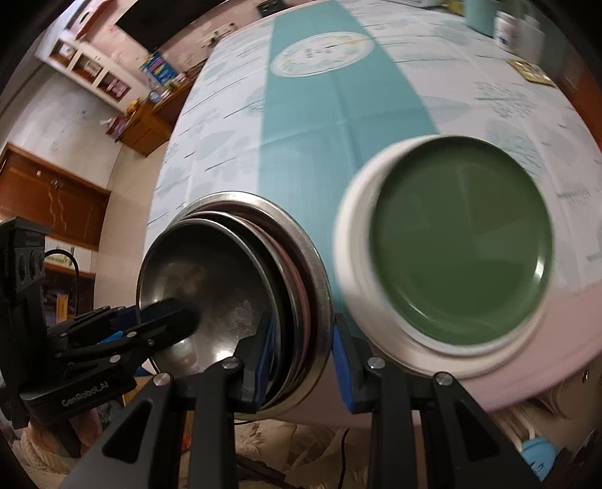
[request] If I drew a straight line from the shiny inner bowl @ (211, 301) to the surface at (119, 208), how long would it be?
[reply] approximately 293.6cm
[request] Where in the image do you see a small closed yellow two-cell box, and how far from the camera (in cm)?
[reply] no small closed yellow two-cell box visible
[request] What distance separates the surface at (437, 204) from the surface at (406, 139)?
[reply] approximately 10.3cm
